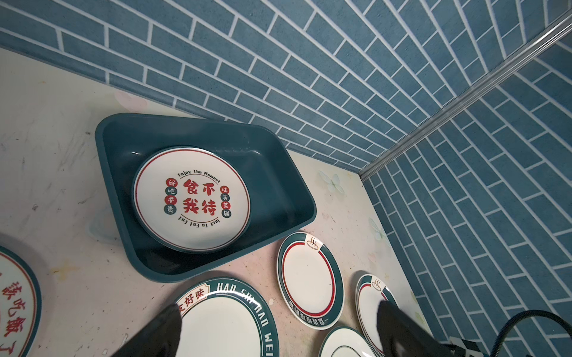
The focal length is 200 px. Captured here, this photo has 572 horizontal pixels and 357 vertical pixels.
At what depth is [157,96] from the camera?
456 millimetres

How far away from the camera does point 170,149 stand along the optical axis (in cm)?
35.9

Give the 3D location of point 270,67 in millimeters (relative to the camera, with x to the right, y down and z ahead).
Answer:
(-18, -270, 452)

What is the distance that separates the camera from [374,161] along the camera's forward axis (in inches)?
33.97

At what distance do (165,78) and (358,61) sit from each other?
44.3cm

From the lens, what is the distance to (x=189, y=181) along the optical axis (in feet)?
1.21

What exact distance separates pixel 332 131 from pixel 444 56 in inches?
12.78

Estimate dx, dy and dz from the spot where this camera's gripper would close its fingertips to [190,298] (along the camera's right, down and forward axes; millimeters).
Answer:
(-123, 85, 189)

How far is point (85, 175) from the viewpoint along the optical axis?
29.6cm

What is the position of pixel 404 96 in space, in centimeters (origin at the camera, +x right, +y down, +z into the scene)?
(38.2, -27.9, 60.5)

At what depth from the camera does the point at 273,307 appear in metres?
0.36

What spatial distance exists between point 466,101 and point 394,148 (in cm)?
23.9

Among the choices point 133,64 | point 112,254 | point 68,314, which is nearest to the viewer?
point 68,314

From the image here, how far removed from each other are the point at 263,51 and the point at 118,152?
330 mm

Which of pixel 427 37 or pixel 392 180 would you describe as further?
pixel 392 180

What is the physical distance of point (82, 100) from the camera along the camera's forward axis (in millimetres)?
348

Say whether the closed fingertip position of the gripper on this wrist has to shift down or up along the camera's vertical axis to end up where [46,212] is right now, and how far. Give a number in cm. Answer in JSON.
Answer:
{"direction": "up", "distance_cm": 3.1}

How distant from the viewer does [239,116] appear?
544mm

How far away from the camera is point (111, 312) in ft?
0.79

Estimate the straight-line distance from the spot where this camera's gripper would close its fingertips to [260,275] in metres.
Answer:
0.29

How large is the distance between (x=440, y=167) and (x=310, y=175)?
0.46 m

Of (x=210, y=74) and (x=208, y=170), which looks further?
(x=210, y=74)

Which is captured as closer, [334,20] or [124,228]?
[124,228]

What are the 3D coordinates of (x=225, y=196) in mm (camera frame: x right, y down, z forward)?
(-104, 3, 396)

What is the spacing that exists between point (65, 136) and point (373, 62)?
632 mm

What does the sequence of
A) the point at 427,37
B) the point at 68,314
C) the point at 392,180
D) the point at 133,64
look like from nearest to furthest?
the point at 68,314
the point at 133,64
the point at 427,37
the point at 392,180

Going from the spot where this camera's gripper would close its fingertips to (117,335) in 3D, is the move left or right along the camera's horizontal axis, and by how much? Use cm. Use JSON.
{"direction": "left", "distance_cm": 18.8}
